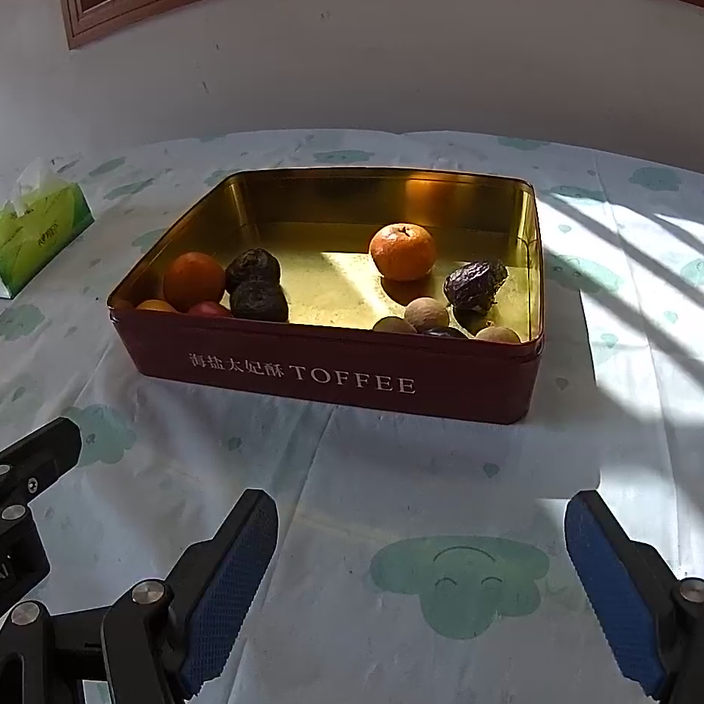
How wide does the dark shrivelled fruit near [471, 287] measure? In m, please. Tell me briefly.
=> Around 0.03 m, I'd say.
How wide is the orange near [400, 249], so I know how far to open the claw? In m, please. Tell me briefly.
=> Close to 0.04 m.
